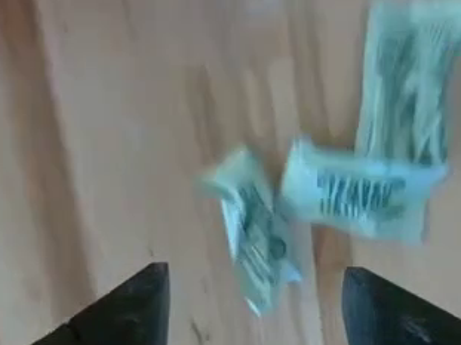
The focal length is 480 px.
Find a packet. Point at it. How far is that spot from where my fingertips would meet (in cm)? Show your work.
Where the fingertips would meet: at (264, 292), depth: about 11.0 cm
Packet: at (254, 218), depth: about 18.2 cm
Ahead = object depth - fingertip depth = 18.2 - 11.0 = 7.2 cm
Right of the fingertips: about 0.3 cm
Down from the fingertips: about -1.5 cm
Straight-line distance = sqrt(ahead^2 + right^2 + down^2) = sqrt(7.2^2 + 0.3^2 + (-1.5)^2) = 7.4 cm
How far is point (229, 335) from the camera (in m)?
0.197
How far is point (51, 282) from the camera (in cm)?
18.9
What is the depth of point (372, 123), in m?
0.176
